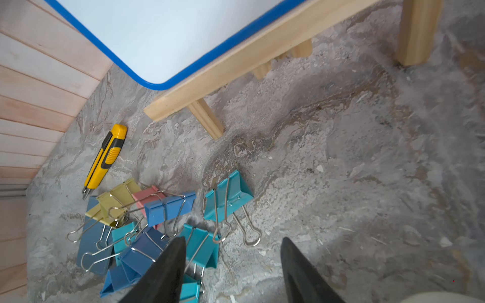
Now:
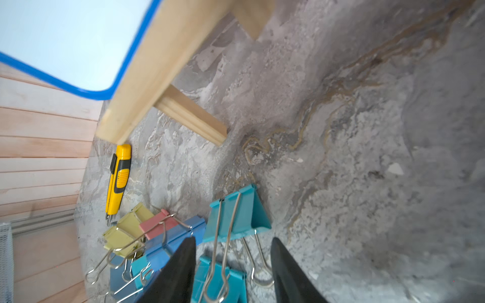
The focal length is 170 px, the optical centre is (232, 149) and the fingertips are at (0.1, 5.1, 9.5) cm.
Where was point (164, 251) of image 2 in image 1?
[163, 208]
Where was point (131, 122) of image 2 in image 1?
[173, 108]
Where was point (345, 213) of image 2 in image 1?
[291, 192]
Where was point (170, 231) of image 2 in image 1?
[167, 197]
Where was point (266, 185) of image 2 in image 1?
[245, 172]
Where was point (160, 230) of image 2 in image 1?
[154, 199]
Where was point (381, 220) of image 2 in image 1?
[309, 197]
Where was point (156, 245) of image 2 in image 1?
[157, 203]
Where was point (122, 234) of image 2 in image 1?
[114, 200]
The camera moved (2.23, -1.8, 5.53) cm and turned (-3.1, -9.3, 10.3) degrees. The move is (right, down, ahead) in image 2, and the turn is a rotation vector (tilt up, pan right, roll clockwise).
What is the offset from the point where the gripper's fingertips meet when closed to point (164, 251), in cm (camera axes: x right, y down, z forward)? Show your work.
Same point in image 1: (163, 208)
Lens distortion: small
With the camera's turn undone = (163, 208) rotated by (3.1, 9.3, -10.3) degrees = (204, 204)
Shift in y = 204 − 251 = -47 px
Pixels from centre = 204 − 149 = 55 px
Depth = (focal length × move down − pixels from centre × move ahead) / shift = (170 × (-1.8) − 55 × 5.53) / (-47) = (-306 − 304.15) / (-47) = -610.15 / (-47) = 13.0 cm
Right of the camera ≈ -5.3 cm
Down from the camera ≈ 7.3 cm
From the fingertips = (right, down, depth) − fingertips = (-5.3, 7.3, 13.0) − (0.1, 5.1, 9.5) = (-5.4, 2.2, 3.5) cm
Between the fingers? no
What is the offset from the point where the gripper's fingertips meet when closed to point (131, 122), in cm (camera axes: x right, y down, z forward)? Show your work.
Same point in image 1: (173, 108)
Lens distortion: small
With the camera's turn undone = (173, 108) rotated by (3.1, 9.3, -10.3) degrees = (195, 109)
Shift in x = 195 − 131 = 64 px
Pixels from centre = 195 − 232 = -37 px
Depth = (focal length × move right − pixels from centre × move ahead) / shift = (170 × 2.23 − (-37) × 5.53) / 64 = (379.1 − (-204.61)) / 64 = 583.71 / 64 = 9.1 cm
Right of the camera = (x − centre x) × depth / focal length = (131 − 232) × 9.1 / 170 = -5.4 cm
Down from the camera = (y − centre y) × depth / focal length = (122 − 149) × 9.1 / 170 = -1.4 cm
From the fingertips = (right, down, depth) − fingertips = (-5.4, -1.4, 9.1) − (0.1, 5.1, 9.5) = (-5.5, -6.5, -0.4) cm
Between the fingers? no
